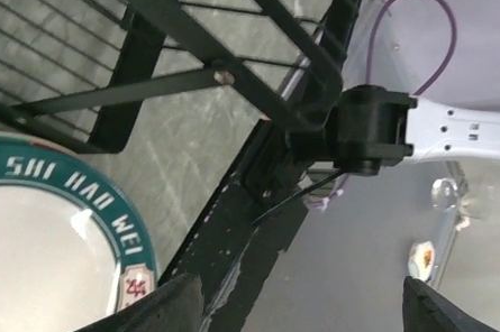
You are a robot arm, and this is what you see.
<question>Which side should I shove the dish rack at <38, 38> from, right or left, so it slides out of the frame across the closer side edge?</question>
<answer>right</answer>
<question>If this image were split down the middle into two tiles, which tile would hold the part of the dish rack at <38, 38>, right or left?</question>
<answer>left</answer>
